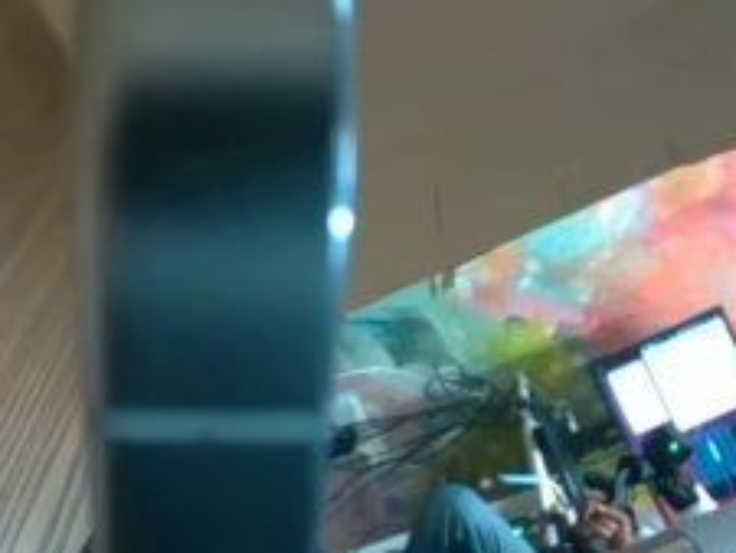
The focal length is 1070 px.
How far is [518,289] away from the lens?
2574mm

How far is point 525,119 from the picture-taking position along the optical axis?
93.7 cm

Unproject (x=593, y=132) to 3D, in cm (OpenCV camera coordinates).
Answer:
(19.1, -12.6, 94.7)

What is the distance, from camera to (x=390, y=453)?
267.3 centimetres

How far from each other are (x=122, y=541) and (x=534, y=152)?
924 mm

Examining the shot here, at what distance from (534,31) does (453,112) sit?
9.6 centimetres

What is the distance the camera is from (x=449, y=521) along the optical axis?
75.90 inches

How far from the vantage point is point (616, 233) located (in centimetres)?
252.4

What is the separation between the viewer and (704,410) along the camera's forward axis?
258.0cm

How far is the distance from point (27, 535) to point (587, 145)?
1.903ft

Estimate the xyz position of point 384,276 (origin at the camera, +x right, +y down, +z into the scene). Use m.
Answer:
(0.012, -0.001, 1.016)

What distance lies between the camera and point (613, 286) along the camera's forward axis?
2.579 m

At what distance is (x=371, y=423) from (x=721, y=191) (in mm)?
985

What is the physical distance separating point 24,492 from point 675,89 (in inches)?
24.60

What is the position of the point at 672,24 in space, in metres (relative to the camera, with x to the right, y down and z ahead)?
(0.246, -0.208, 0.902)

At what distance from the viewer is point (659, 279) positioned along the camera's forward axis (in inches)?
101.56

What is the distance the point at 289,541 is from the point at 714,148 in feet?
3.158

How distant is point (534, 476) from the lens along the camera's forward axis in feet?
7.514
